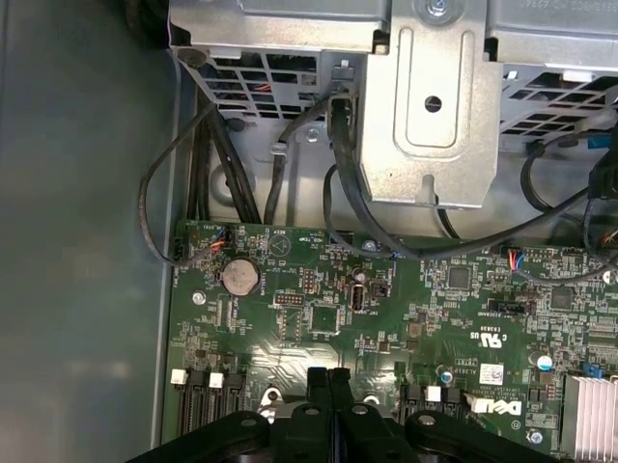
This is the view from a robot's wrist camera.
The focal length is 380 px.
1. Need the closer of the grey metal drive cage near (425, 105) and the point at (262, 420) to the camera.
The point at (262, 420).
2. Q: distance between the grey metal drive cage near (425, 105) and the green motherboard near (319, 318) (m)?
0.129 meters.
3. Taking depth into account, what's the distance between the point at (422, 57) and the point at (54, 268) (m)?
0.144 meters.
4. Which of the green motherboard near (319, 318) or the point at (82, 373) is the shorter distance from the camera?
The point at (82, 373).
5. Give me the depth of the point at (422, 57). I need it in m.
0.135 meters.
